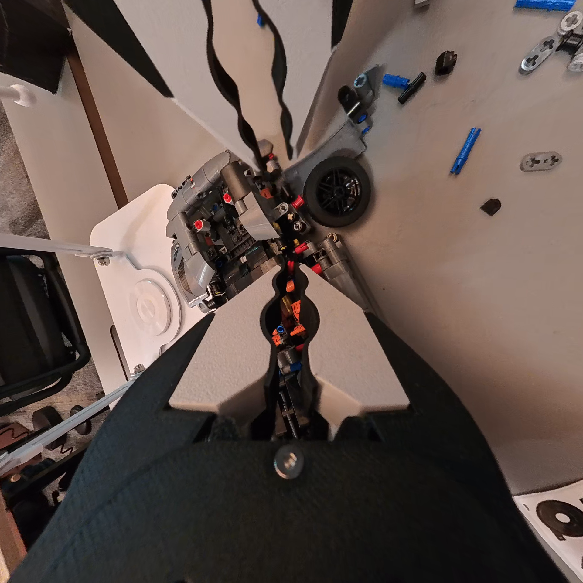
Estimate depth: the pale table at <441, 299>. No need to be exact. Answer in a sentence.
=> The pale table at <441, 299> sits 0.16 meters from the camera.
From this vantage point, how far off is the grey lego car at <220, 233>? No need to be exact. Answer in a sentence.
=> Along the camera's viewing axis, the grey lego car at <220, 233> is 0.19 meters out.
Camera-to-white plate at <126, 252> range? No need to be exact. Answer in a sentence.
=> From the lens, the white plate at <126, 252> is about 0.28 meters away.
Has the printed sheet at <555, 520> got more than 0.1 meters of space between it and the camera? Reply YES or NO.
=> YES.
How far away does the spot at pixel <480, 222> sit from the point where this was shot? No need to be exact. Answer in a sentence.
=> The spot at pixel <480, 222> has a depth from the camera of 0.15 meters.
